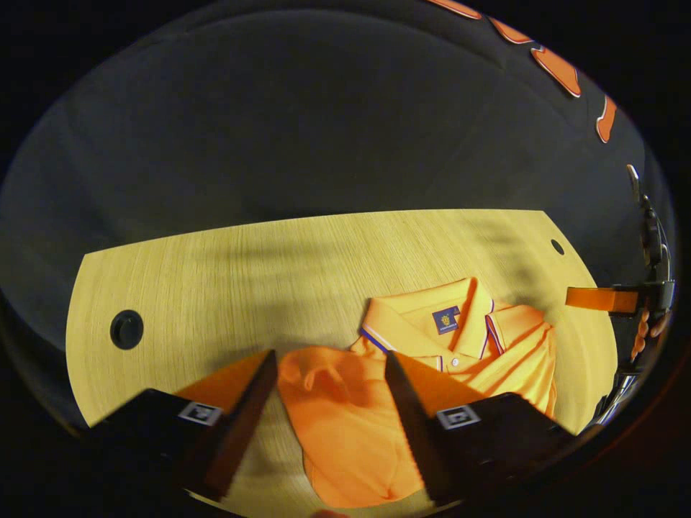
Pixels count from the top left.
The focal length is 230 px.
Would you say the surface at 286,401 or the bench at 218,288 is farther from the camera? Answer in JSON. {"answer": "bench at 218,288"}
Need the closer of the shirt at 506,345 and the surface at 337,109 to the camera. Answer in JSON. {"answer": "surface at 337,109"}
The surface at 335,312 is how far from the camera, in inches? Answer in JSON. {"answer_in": 10.0}
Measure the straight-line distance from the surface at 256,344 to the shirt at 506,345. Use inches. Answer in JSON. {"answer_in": 12.3}
